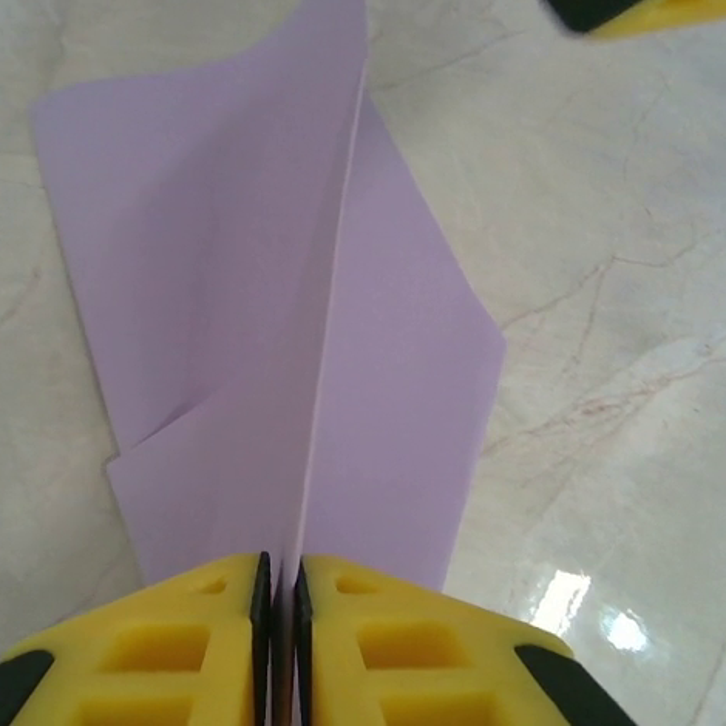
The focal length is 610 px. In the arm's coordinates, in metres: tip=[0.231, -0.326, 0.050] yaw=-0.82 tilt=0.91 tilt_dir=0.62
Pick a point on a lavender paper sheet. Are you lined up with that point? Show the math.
Lavender paper sheet: pixel (297, 351)
Where the gripper would land if lowered vertically: (282, 586)
Gap right in the picture: about 0.009 m
Gap up in the picture: about 0.055 m
Picture right, in the arm's axes = (cos(yaw), sin(yaw)) = (cos(-0.82), sin(-0.82)) = (0.682, -0.731)
Picture up, in the arm's axes = (-sin(yaw), cos(yaw)) = (0.731, 0.682)
Move = gap right * picture right + gap up * picture up = 0.009 * (0.682, -0.731) + 0.055 * (0.731, 0.682) = (0.046, 0.031) m
Goal = tip + move = (0.231, -0.326) + (0.046, 0.031) = (0.277, -0.295) m
Distance to move = sqrt(0.046^2 + 0.031^2) = 0.055 m
Lined up (within 0.02 m)? 0.055 >= 0.02, so no
